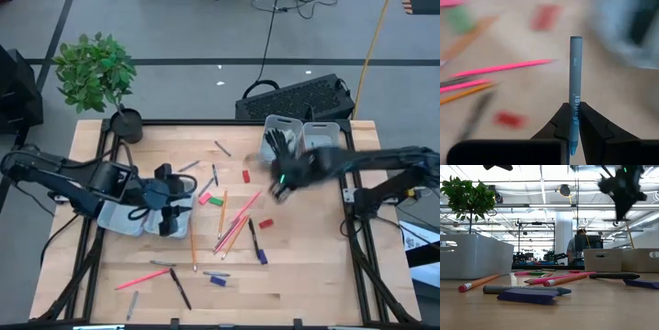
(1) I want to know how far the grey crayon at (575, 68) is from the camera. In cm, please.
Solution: 9.5 cm
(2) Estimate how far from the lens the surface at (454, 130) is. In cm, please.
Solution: 26.9 cm
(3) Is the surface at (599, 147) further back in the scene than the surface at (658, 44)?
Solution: No
